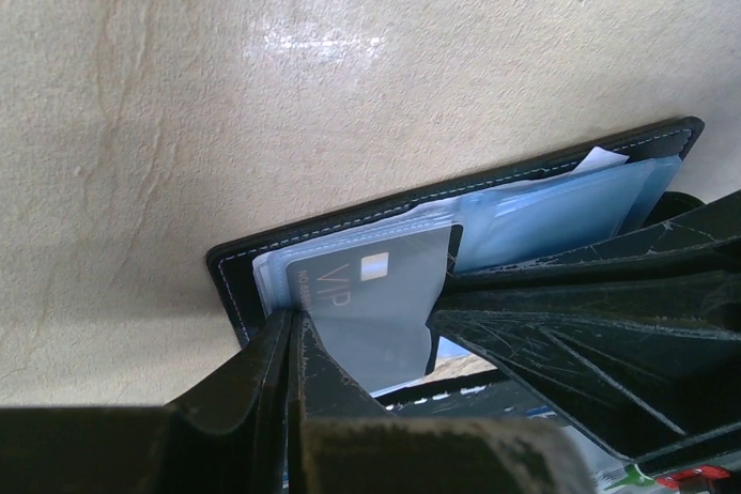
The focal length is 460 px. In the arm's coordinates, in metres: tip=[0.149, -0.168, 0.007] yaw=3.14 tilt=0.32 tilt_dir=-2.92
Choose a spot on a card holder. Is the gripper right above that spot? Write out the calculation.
Card holder: at (666, 138)
Going straight down, the gripper lands at: (286, 306)
Offset right in the picture ~ 0.123 m
Offset up in the picture ~ 0.046 m
Picture right, in the arm's axes = (cos(yaw), sin(yaw)) = (cos(3.14), sin(3.14)) = (-1.000, 0.002)
Picture up, in the arm's axes = (-sin(yaw), cos(yaw)) = (-0.002, -1.000)
Move = offset right * picture right + offset up * picture up = 0.123 * (-1.000, 0.002) + 0.046 * (-0.002, -1.000) = (-0.123, -0.046) m
Goal = tip + move = (0.149, -0.168) + (-0.123, -0.046) = (0.026, -0.214) m
Length of the move = sqrt((-0.123)**2 + (-0.046)**2) = 0.131 m
Lined up (within 0.02 m)? 0.131 >= 0.02, so no
